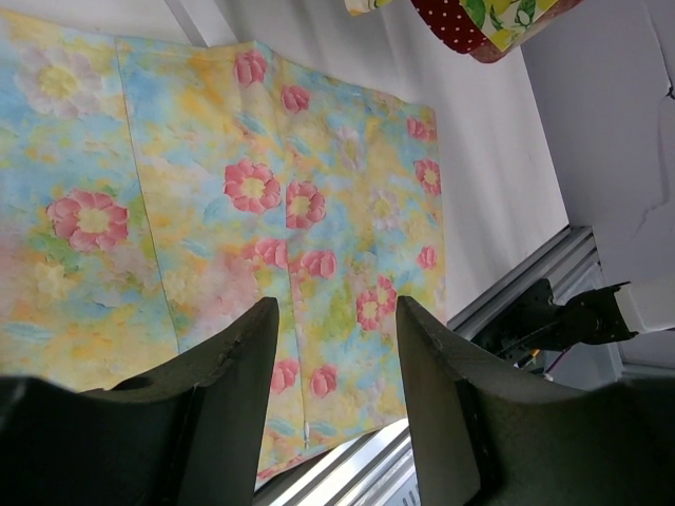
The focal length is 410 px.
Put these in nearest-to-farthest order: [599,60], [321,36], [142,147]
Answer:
[142,147], [321,36], [599,60]

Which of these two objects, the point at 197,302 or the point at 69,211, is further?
the point at 197,302

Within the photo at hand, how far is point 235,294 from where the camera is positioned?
0.343 meters

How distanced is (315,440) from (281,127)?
29.0 centimetres

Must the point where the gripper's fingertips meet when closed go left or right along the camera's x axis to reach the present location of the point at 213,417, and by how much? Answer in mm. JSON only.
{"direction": "left", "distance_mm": 21}

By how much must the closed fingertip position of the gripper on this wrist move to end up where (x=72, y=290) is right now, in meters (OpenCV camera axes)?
(-0.178, 0.010, 0.124)

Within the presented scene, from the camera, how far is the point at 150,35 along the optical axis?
12.71 inches

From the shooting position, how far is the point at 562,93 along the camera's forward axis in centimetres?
70.9

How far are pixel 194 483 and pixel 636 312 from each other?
52.9 centimetres

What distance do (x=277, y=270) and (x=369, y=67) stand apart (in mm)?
262

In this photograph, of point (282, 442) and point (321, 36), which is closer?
point (282, 442)

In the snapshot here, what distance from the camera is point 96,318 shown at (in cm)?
28.0

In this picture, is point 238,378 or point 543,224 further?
point 543,224

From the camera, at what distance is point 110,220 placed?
0.292m

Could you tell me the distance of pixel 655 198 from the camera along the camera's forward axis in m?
0.677

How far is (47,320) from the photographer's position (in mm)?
265

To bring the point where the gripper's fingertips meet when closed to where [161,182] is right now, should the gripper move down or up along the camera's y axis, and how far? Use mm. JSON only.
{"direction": "up", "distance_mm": 70}

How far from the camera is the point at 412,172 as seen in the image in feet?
1.606

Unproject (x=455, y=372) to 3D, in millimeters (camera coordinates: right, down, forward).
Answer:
(23, 24, 80)

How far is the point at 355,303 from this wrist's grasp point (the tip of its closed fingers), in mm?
274

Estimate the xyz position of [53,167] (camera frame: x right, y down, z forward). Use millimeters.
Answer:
(-192, -56, 274)

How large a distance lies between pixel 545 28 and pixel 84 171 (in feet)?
2.427

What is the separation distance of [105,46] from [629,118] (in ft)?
2.435

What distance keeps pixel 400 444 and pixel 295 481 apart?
0.131m

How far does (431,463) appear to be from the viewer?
0.094 meters

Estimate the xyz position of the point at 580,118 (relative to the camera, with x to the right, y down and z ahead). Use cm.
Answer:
(42.4, -22.9, 70.6)

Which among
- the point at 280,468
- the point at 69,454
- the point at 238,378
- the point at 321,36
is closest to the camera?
the point at 69,454
